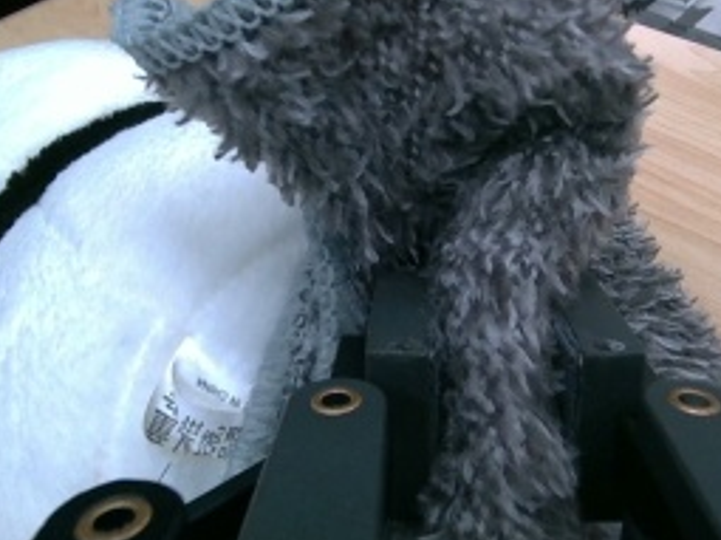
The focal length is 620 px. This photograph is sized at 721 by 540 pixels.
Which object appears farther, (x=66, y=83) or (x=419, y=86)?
(x=66, y=83)

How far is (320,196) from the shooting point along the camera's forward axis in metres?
0.091

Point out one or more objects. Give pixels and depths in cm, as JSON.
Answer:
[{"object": "grey fuzzy cloth", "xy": [496, 142], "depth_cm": 8.6}]

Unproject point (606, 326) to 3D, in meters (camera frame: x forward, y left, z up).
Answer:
(0.076, -0.032, -0.007)

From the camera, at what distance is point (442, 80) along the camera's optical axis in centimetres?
8.4

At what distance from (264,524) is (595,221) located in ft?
0.189

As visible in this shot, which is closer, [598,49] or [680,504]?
[680,504]

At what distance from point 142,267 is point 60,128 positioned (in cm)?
7.6

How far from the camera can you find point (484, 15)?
8.1 centimetres

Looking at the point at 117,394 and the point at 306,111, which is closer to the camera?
the point at 306,111

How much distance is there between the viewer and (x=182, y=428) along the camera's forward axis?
110 millimetres

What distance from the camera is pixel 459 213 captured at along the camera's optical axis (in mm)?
87

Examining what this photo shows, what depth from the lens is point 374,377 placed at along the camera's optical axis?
0.076 metres

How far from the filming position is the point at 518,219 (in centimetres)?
8.2

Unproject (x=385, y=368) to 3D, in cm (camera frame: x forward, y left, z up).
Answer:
(7.5, -0.3, -1.2)

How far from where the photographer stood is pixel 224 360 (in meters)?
0.115

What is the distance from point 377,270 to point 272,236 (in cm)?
3.4

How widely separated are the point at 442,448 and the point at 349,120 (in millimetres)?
46
